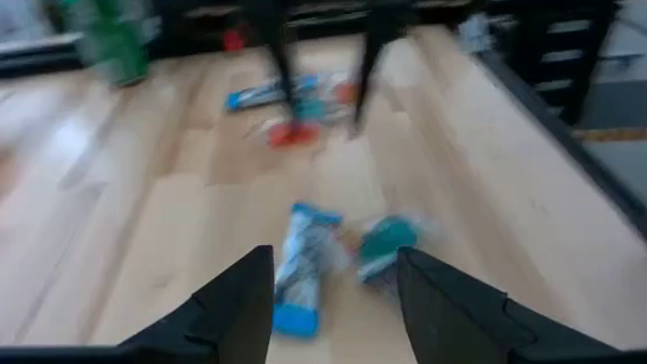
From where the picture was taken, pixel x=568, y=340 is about 2.4 inches away.
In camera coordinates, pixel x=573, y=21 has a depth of 22.1 inches.
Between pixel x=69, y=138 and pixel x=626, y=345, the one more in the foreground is pixel x=626, y=345.
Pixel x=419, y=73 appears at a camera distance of 17.4 inches.
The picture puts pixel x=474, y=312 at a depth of 2.8 inches.
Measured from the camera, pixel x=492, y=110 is 14.5 inches away.
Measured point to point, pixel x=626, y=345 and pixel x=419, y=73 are 12.5 inches apart.
